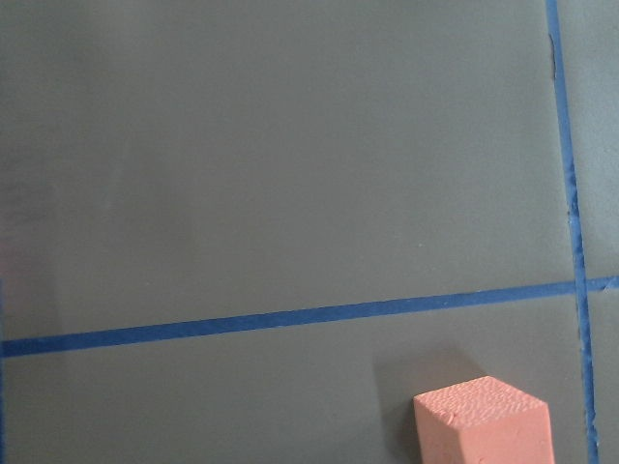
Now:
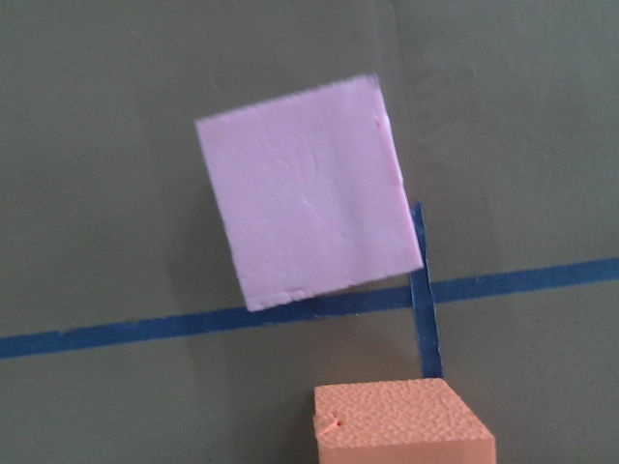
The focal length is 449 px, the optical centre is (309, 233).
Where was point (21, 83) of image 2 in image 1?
out of view
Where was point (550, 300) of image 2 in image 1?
[90, 352]
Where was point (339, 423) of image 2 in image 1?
moved
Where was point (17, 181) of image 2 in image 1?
out of view
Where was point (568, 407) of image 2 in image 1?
[100, 436]
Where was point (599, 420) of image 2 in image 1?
[126, 447]
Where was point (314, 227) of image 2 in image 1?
out of view
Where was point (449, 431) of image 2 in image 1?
moved
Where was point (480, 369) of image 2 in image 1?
[27, 406]
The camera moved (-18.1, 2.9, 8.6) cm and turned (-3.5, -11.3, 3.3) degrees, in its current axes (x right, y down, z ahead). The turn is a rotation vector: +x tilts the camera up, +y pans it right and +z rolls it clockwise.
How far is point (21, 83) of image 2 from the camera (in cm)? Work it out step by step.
Match in image 1: out of view, so can't triangulate
Estimated depth ≈ 20.3 cm
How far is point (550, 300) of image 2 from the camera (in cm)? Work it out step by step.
Match in image 1: (90, 352)
Lens distortion: small
Without the rotation = (90, 352) rotated by (3.5, 11.3, -3.3) degrees = (199, 325)
Parallax in x = 199 - 550 = -351 px
Pixels from centre = 199 - 309 = -110 px
Depth = (focal length · move right - pixels from centre · move ahead) / parallax = (449 · (-18.1) - (-110) · 8.6) / (-351) = (-8126.9 - (-946)) / (-351) = -7180.9 / (-351) = 20.5 cm
